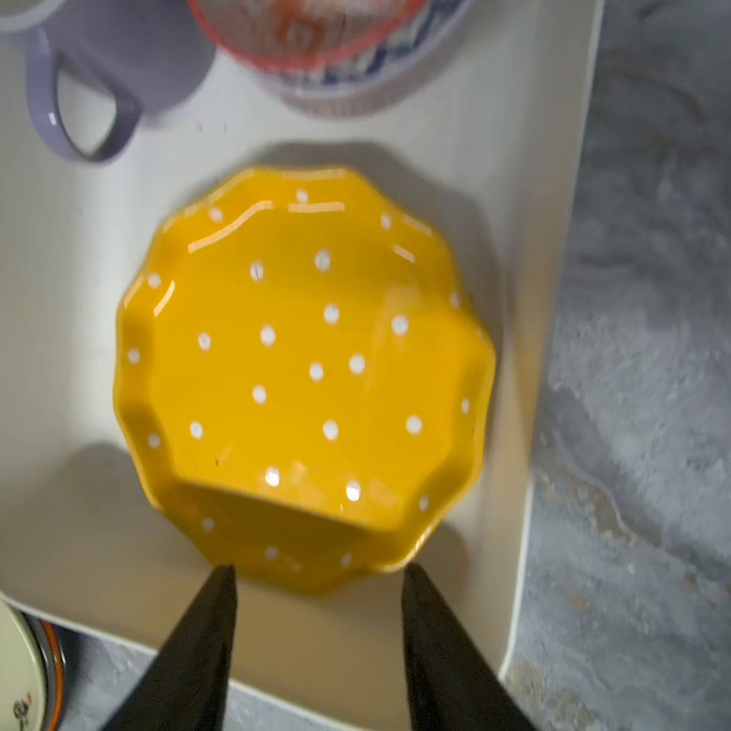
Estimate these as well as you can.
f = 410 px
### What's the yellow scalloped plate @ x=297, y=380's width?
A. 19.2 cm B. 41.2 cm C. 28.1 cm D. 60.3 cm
A

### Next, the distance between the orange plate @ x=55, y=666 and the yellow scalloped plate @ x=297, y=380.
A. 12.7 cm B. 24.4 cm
B

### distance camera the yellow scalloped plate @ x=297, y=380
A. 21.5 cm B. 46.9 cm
A

